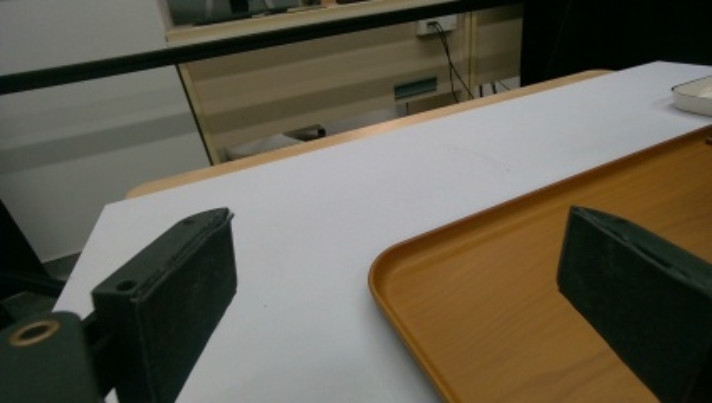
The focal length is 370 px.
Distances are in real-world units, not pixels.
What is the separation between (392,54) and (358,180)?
4.072 ft

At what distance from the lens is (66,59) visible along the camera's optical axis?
1.066 metres

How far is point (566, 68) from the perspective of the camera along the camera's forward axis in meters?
1.338

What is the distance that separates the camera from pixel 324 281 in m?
0.231

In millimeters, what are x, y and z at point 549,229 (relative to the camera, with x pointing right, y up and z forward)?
(130, -19, 243)

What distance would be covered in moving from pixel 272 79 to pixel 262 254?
1.196 m

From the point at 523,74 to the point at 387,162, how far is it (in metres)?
1.355

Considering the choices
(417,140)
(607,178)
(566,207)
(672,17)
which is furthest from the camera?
(672,17)

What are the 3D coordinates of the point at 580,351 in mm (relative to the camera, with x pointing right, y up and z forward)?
(101, -68, 164)

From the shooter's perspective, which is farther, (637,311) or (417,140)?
(417,140)

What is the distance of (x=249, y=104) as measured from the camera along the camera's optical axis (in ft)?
4.407

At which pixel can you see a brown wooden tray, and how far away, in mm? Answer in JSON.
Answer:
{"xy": [519, 277], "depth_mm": 209}

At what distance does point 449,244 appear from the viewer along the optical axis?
241 millimetres

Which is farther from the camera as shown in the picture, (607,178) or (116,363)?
(607,178)

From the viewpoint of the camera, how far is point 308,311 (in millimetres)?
210

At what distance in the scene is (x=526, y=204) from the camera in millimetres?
263

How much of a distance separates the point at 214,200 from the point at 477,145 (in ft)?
0.901

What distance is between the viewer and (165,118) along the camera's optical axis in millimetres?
1222
